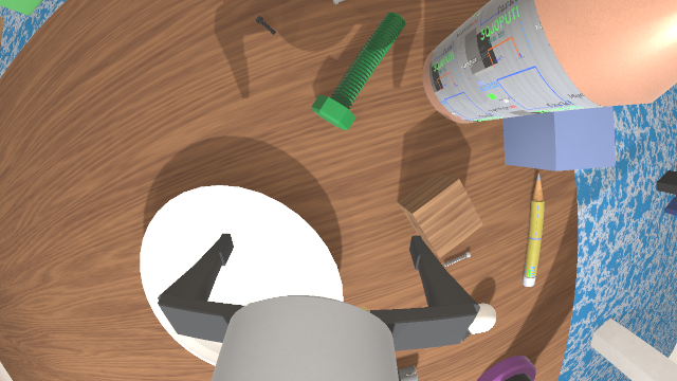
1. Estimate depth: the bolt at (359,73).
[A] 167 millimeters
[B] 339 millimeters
A
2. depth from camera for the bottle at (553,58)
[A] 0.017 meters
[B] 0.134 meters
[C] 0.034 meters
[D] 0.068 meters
D
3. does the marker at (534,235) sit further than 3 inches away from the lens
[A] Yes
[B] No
A
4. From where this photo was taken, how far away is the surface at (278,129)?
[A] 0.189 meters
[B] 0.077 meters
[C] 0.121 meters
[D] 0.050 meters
A
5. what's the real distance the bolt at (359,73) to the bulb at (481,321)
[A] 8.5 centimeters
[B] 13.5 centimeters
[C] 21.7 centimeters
C
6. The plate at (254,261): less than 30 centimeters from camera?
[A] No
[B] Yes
B
